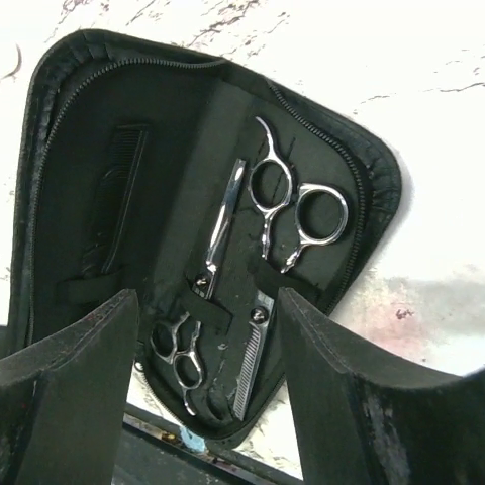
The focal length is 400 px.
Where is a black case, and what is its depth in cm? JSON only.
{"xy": [102, 227], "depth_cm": 20.4}
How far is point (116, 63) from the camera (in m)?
0.147
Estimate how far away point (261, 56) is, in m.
0.191
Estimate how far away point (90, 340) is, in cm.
9.5
